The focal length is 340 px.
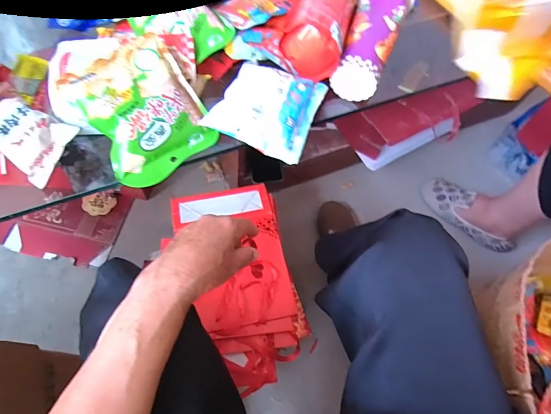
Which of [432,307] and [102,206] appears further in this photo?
[102,206]

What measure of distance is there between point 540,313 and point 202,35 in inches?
28.51

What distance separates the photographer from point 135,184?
1.222ft

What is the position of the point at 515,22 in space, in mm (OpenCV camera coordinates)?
(154, -120, 236)

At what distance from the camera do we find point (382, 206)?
96.2cm

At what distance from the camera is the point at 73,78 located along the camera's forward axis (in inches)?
14.22

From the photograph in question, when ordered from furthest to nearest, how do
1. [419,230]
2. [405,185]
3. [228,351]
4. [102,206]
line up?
[405,185]
[102,206]
[228,351]
[419,230]

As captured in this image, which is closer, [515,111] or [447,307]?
[447,307]

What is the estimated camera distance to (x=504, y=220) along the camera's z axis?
85.5cm

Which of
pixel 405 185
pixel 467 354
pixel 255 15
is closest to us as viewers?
pixel 467 354

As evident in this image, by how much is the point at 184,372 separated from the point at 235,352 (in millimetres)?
253

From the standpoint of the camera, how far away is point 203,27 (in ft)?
1.391

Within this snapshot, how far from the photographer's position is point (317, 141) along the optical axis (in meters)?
0.897

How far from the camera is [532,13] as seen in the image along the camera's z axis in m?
0.226

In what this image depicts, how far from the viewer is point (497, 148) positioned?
3.379 feet

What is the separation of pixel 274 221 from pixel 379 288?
30.2 cm

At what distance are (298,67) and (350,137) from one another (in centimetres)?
45.8

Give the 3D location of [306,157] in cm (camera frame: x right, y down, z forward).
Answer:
(7.5, -12.3, 86.2)

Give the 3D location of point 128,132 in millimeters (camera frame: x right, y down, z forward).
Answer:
(-164, -83, 367)

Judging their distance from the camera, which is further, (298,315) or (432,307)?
(298,315)

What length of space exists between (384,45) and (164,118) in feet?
0.933

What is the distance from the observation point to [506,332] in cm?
43.0

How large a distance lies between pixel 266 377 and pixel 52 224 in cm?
66.3
